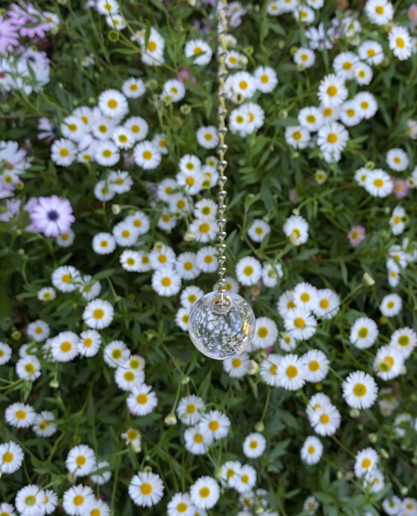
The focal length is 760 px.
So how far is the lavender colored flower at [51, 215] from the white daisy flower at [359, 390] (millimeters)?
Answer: 233 millimeters
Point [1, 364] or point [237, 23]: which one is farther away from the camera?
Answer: point [237, 23]
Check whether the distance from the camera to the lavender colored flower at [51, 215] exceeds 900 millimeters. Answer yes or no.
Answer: no
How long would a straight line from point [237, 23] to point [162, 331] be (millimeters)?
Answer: 241 millimeters
